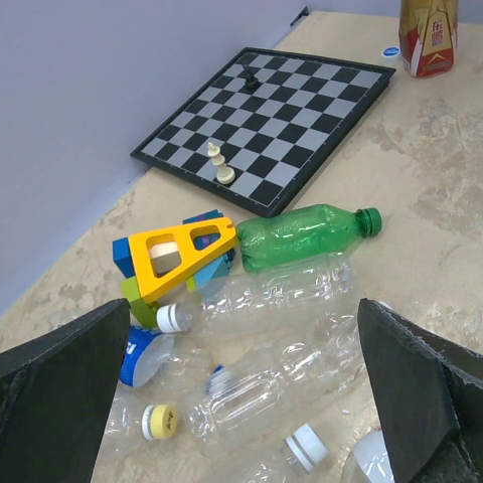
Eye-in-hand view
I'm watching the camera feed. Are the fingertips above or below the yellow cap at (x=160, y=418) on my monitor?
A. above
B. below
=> A
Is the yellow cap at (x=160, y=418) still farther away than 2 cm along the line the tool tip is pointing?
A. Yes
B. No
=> A
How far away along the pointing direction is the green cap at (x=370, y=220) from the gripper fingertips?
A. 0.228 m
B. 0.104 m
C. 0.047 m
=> A
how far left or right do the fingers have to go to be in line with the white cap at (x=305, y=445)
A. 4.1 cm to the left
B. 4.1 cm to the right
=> B
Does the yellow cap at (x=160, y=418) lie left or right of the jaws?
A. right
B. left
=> B
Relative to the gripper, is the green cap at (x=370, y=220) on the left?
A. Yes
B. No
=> B
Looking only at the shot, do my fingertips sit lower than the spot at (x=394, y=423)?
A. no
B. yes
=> A
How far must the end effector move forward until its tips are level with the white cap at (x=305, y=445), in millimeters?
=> 7 mm.
